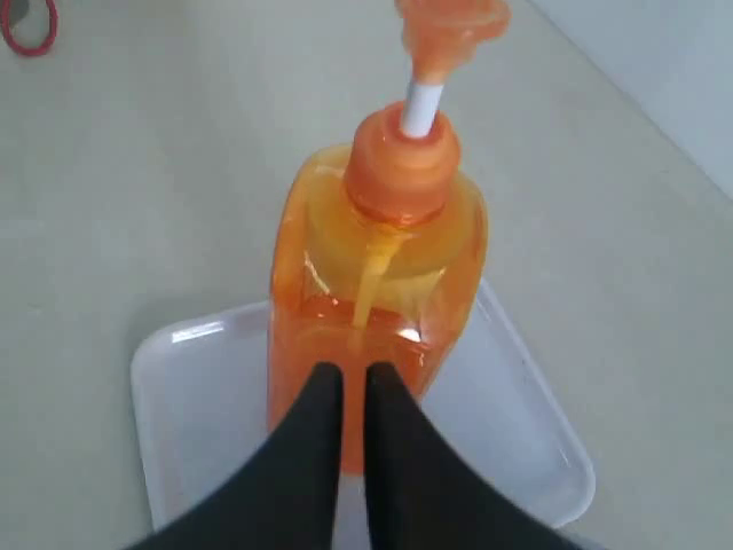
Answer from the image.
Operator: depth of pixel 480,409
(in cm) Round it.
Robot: 39
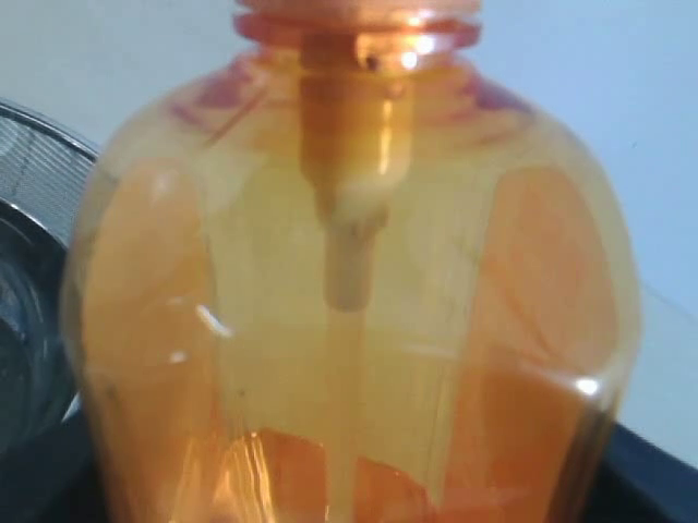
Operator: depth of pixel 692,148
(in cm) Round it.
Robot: 43
